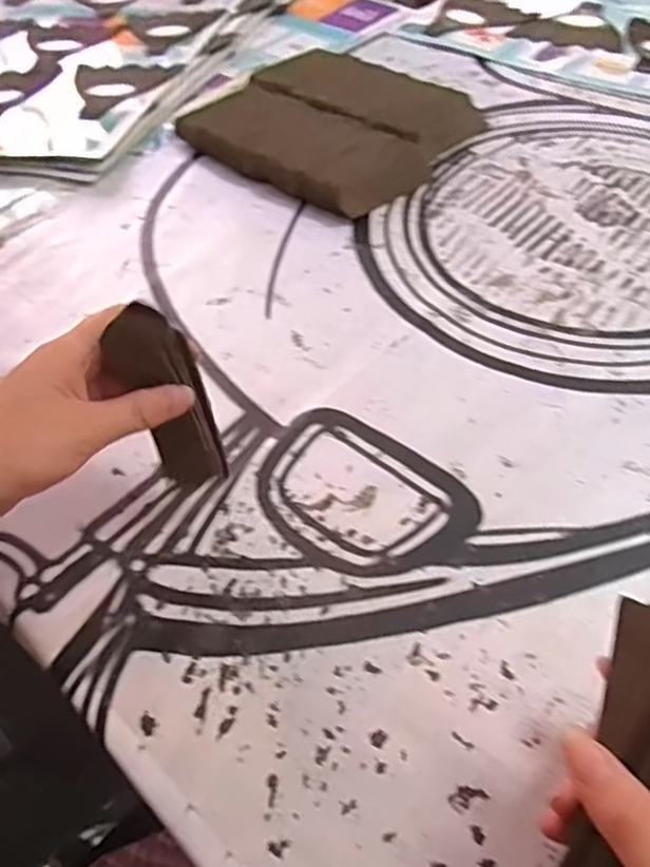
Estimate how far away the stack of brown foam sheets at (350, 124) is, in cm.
64.5
